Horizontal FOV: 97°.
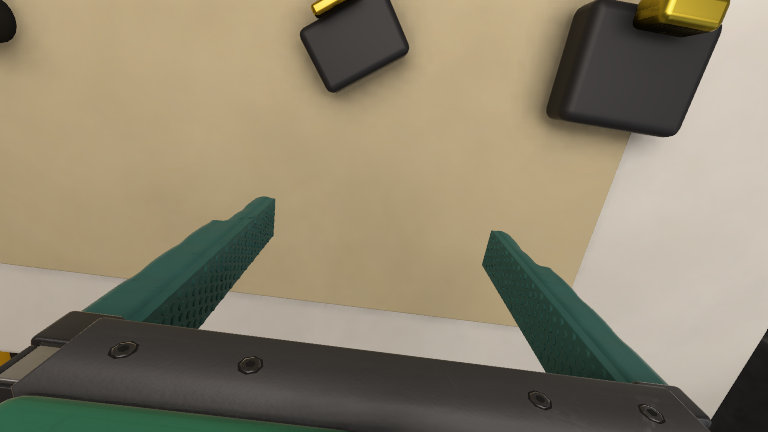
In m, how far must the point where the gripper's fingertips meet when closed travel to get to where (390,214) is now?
0.248

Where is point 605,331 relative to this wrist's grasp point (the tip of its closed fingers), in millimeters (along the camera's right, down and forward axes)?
(78, 30, -89)

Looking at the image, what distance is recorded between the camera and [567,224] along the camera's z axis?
0.464 m

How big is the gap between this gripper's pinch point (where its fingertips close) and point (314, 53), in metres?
0.244

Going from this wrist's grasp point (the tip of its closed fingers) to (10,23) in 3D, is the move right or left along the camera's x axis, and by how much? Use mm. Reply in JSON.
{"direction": "left", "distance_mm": 400}

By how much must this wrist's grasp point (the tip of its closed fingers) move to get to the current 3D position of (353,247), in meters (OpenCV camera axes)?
(-0.041, 0.033, 0.262)

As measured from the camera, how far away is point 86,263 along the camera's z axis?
47.2cm

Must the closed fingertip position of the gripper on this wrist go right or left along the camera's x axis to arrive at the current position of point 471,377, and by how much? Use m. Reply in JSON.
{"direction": "right", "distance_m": 0.020}

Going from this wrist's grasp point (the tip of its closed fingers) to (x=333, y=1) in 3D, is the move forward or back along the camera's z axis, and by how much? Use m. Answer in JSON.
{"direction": "forward", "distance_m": 0.119}

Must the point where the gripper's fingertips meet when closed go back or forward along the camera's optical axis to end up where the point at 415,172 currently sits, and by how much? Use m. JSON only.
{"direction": "forward", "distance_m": 0.229}

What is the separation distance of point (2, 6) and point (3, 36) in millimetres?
30

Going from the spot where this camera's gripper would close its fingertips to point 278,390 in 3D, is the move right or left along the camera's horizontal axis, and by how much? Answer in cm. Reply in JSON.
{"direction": "left", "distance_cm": 1.8}

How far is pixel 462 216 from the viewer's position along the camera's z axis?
0.458 meters

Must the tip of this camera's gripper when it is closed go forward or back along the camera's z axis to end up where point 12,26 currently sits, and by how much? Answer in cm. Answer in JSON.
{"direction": "forward", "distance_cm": 16.4}

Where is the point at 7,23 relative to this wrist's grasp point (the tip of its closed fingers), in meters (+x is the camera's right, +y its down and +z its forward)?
(-0.400, -0.215, 0.158)

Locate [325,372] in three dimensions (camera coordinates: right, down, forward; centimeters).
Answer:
(-1.2, 3.1, 6.8)

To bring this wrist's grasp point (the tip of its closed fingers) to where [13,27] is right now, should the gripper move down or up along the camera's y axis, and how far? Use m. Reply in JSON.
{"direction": "up", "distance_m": 0.215}

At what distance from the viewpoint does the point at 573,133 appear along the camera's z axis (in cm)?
42.4

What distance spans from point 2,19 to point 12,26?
0.036ft
